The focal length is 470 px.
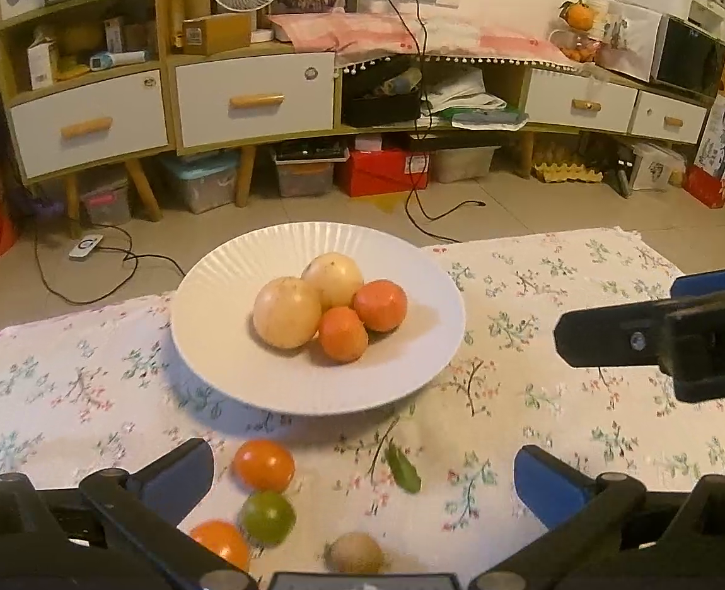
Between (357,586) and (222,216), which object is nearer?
(357,586)

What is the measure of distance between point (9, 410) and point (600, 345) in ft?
1.234

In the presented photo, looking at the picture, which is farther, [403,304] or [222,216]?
[222,216]

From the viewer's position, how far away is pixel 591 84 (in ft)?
3.945

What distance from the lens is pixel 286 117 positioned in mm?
1035

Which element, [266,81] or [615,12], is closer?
[266,81]

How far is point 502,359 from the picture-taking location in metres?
0.344

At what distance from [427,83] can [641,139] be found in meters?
0.906

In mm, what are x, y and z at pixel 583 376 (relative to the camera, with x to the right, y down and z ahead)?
(173, 61, 335)

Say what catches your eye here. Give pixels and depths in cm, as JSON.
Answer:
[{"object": "green leaf", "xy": [403, 471], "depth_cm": 27.1}, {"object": "floral tablecloth", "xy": [567, 423], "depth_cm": 30.0}, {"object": "white ribbed plate", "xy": [214, 341], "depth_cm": 31.3}, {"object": "brown kiwi", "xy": [355, 553], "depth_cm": 21.1}, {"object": "long sideboard", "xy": [251, 101], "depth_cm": 97.3}, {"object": "green fruit", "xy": [268, 517], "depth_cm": 22.4}]

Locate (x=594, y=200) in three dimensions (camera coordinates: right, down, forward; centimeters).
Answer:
(74.4, -31.8, 136.5)

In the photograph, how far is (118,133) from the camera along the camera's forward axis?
2.979ft

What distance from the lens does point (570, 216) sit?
1.250m

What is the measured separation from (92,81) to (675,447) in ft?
3.696

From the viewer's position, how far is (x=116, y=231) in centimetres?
106.1

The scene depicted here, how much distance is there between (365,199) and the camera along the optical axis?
4.006ft

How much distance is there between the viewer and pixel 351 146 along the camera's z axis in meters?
1.178

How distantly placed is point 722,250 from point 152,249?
67.73 inches
